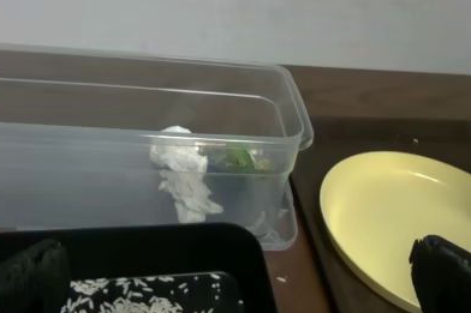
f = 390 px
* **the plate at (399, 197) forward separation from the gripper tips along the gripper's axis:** 226 mm
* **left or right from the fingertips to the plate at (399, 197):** right
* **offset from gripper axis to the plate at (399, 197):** 151 mm to the right, then 154 mm down
